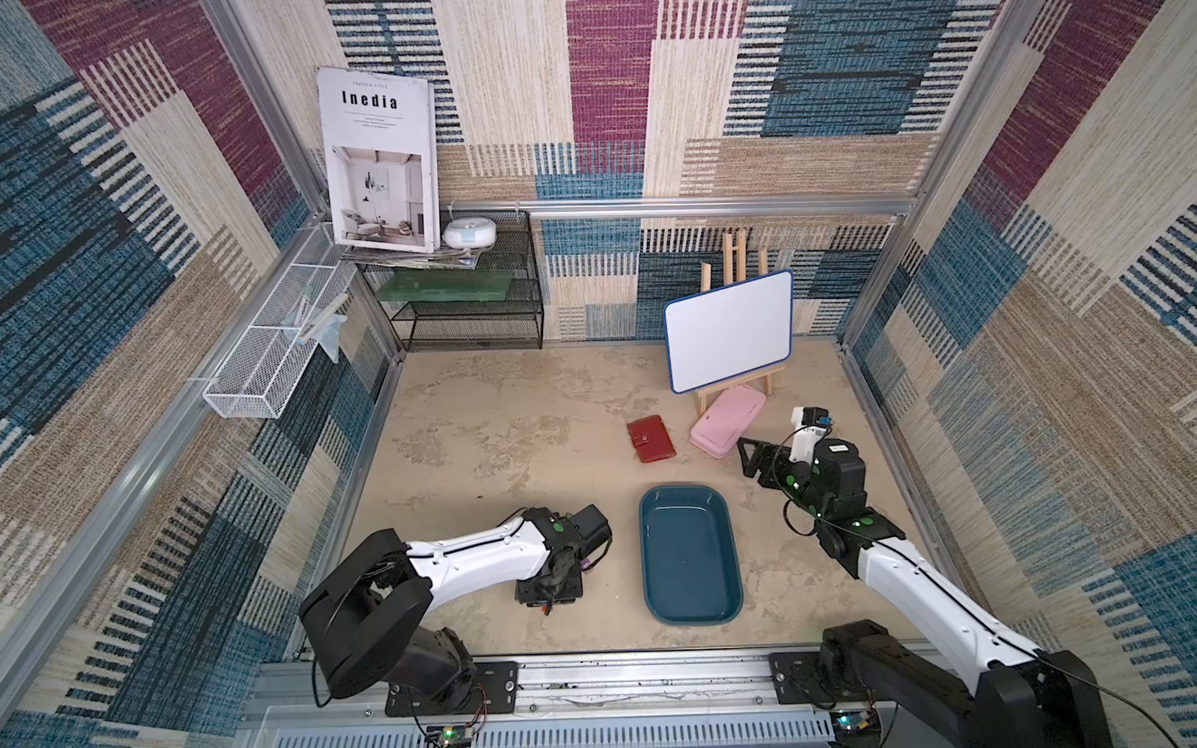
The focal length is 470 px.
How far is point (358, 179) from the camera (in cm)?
80.7
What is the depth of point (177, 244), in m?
0.633
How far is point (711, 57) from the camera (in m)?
0.767
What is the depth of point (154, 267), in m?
0.601
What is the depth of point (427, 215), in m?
0.829
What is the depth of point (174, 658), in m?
0.620
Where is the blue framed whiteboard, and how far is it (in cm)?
(739, 330), 95.4 cm
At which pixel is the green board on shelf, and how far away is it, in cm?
(401, 285), 101.8 cm
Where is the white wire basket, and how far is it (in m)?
(258, 378), 0.718 m
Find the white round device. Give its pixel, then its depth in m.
(459, 233), 0.869 m
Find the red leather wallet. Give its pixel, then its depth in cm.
(653, 441), 103.1 cm
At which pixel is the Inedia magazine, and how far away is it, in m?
(384, 192), 0.810 m
